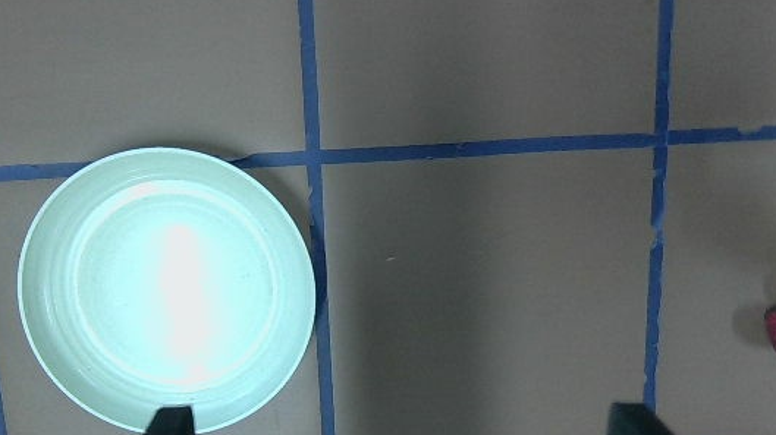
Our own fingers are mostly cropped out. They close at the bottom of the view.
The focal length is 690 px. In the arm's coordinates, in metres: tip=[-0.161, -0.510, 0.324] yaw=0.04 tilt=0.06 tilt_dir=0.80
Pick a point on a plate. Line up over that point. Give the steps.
Plate: at (167, 290)
Spot straight below the gripper: (356, 238)
Offset right in the image ≈ -0.131 m
Offset up in the image ≈ -0.034 m
Image right, in the arm's axes = (cos(yaw), sin(yaw)) = (cos(0.04), sin(0.04)) = (0.999, 0.040)
Image up, in the arm's axes = (-sin(yaw), cos(yaw)) = (-0.040, 0.999)
Move = offset right * image right + offset up * image up = -0.131 * (0.999, 0.040) + (-0.034) * (-0.040, 0.999) = (-0.130, -0.039) m
New position = tip + move = (-0.161, -0.510) + (-0.130, -0.039) = (-0.291, -0.549) m
Distance to move = sqrt((-0.130)^2 + (-0.039)^2) = 0.136 m
Lined up before moving (within 0.02 m)? 0.136 >= 0.02, so no
